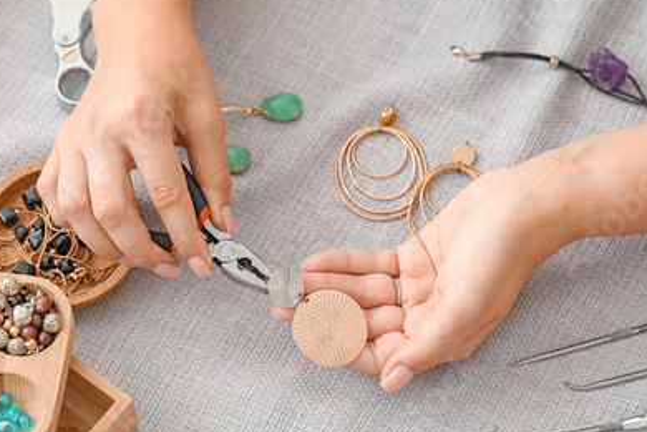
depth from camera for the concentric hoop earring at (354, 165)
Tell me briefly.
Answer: Roughly 30.8 inches from the viewpoint.
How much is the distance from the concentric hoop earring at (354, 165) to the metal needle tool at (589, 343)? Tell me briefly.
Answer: Around 7.2 inches.
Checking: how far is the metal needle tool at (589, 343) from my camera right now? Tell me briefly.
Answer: I'd say 29.1 inches.
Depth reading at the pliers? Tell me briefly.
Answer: Its depth is about 28.1 inches.
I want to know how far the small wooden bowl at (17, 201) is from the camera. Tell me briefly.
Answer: I'd say 29.7 inches.
